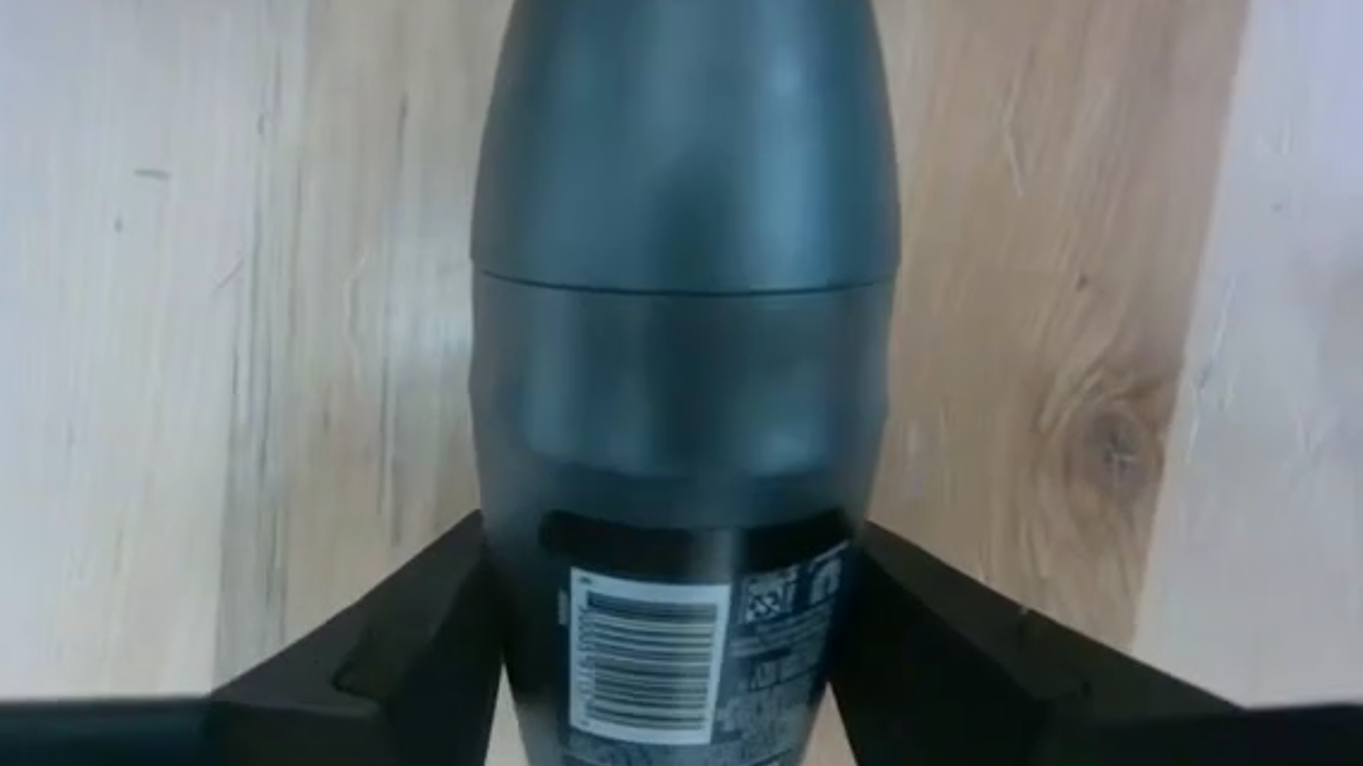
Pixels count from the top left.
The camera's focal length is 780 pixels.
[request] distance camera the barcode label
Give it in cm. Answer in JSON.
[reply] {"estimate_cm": 7.7}
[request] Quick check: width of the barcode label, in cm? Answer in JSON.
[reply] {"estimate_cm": 1.6}
